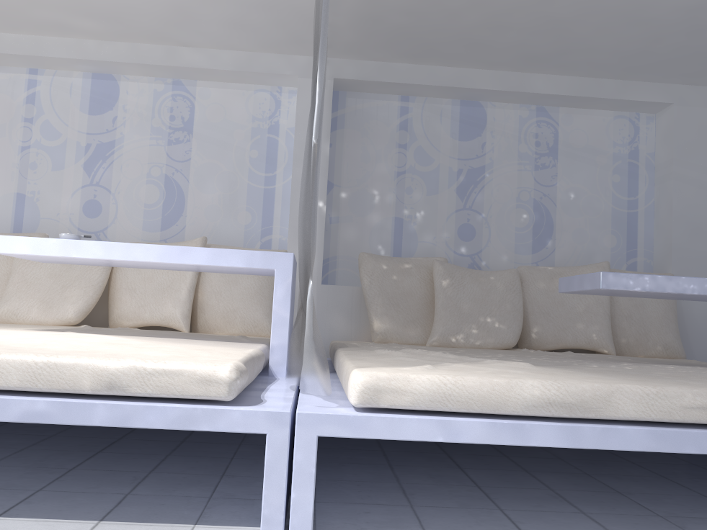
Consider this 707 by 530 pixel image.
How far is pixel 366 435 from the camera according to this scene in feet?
4.93

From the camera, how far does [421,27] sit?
10.5ft

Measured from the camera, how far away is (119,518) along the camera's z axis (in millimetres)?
1576

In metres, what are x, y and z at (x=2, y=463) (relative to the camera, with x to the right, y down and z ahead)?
(-1.12, 0.63, 2.03)

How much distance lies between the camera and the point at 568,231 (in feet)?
12.7

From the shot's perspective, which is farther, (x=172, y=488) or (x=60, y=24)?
(x=60, y=24)

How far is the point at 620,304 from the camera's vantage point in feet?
11.5

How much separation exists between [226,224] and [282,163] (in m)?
0.49

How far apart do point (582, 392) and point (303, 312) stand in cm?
76

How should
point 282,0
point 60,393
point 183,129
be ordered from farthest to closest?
1. point 183,129
2. point 282,0
3. point 60,393

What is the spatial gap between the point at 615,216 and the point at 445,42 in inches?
59.3

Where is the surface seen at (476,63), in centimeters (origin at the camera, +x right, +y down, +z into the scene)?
(70, -114, 363)

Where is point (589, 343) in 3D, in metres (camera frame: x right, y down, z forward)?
(1.24, 0.41, 3.37)

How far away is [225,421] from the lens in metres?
1.48

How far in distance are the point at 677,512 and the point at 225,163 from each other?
113 inches

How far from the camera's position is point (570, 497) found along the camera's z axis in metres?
2.02

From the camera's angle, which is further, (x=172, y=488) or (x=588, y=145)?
(x=588, y=145)

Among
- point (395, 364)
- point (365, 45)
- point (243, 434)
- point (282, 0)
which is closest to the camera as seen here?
point (395, 364)

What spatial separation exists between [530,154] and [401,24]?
121 centimetres

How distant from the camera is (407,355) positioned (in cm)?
211

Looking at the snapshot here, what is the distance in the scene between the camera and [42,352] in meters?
1.54

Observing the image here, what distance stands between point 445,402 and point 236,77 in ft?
9.06

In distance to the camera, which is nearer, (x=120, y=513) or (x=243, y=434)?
(x=120, y=513)
